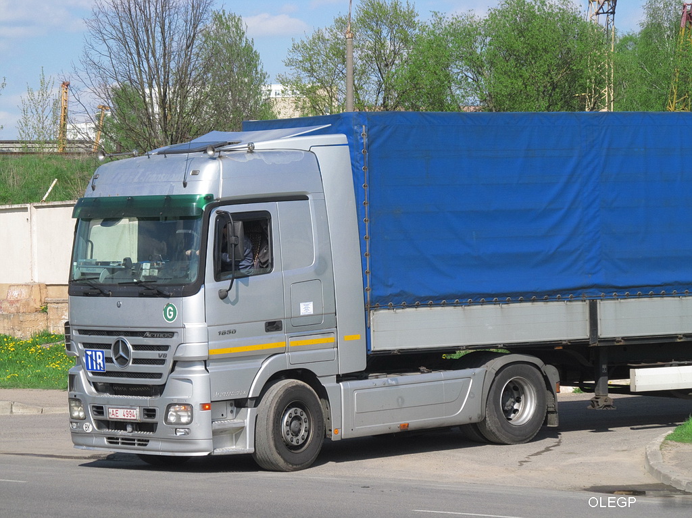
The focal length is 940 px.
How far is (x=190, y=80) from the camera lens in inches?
957

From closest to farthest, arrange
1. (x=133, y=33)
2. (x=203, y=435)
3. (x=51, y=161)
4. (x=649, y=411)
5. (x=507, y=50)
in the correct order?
(x=203, y=435) → (x=649, y=411) → (x=133, y=33) → (x=51, y=161) → (x=507, y=50)

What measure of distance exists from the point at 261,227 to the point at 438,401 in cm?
282

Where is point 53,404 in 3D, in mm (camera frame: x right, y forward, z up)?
(-4590, 14758, -2292)

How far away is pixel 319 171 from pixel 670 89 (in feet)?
156

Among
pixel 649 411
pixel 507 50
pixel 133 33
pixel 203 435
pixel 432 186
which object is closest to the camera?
pixel 203 435

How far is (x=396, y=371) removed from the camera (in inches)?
423

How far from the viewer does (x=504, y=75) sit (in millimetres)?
51062

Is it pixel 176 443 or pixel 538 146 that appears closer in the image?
pixel 176 443

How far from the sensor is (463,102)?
176ft

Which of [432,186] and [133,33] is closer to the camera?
[432,186]

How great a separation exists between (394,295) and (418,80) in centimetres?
4378

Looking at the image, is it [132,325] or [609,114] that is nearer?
[132,325]

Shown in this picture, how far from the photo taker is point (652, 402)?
50.9 feet

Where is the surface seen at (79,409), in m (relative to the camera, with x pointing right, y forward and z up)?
(-2.70, 9.53, -1.53)

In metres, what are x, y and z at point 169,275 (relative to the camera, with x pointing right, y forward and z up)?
(-1.69, 8.96, -0.15)

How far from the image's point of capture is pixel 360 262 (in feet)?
32.9

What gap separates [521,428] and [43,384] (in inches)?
366

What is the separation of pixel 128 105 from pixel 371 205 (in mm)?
15630

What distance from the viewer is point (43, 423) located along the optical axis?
44.5ft

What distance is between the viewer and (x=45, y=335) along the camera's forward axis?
21.5m

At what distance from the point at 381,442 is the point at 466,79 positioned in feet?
144

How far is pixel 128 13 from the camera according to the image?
928 inches
